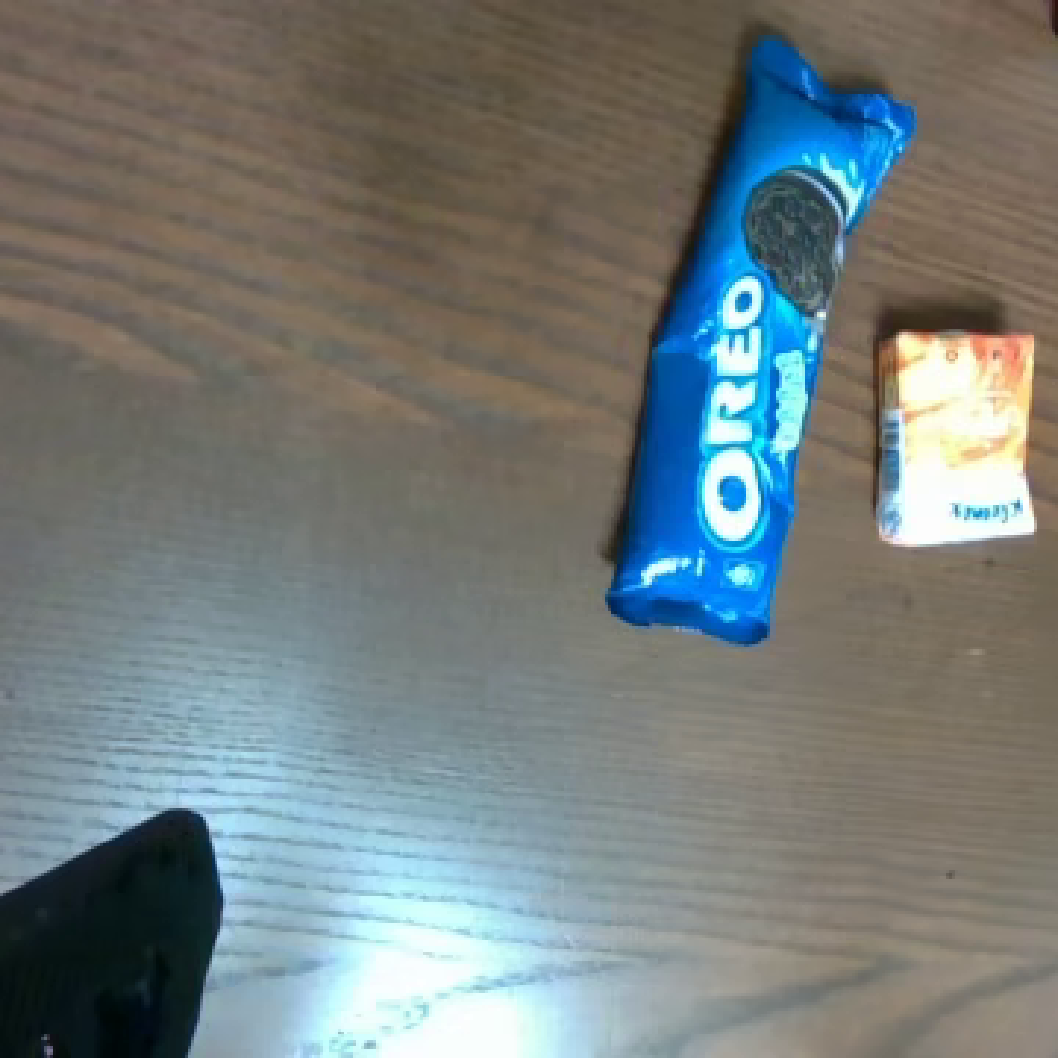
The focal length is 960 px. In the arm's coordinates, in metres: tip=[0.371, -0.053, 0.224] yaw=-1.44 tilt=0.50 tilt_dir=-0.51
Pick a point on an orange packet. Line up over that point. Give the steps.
Orange packet: at (956, 377)
Where the gripper would land: (445, 592)
Gap right in the image ≈ 0.170 m
Gap up in the image ≈ 0.074 m
Image right, in the arm's axes = (cos(yaw), sin(yaw)) = (cos(-1.44), sin(-1.44)) = (0.130, -0.991)
Image up, in the arm's axes = (-sin(yaw), cos(yaw)) = (0.991, 0.130)
Move = gap right × image right + gap up × image up = 0.170 × (0.130, -0.991) + 0.074 × (0.991, 0.130) = (0.095, -0.159) m
New position = tip + move = (0.371, -0.053) + (0.095, -0.159) = (0.466, -0.212) m
Distance to move = √(0.095² + (-0.159)²) = 0.185 m
Already lined up (within 0.02 m)? 0.185 ≥ 0.02, so no
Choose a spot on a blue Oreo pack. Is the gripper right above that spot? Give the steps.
Blue Oreo pack: at (818, 145)
Where the gripper would land: (445, 592)
Gap right in the image ≈ 0.116 m
Gap up in the image ≈ 0.146 m
Image right, in the arm's axes = (cos(yaw), sin(yaw)) = (cos(-1.44), sin(-1.44)) = (0.130, -0.991)
Image up, in the arm's axes = (-sin(yaw), cos(yaw)) = (0.991, 0.130)
Move = gap right × image right + gap up × image up = 0.116 × (0.130, -0.991) + 0.146 × (0.991, 0.130) = (0.160, -0.096) m
New position = tip + move = (0.371, -0.053) + (0.160, -0.096) = (0.531, -0.149) m
Distance to move = √(0.160² + (-0.096)²) = 0.187 m
Lined up (within 0.02 m)? 0.187 ≥ 0.02, so no
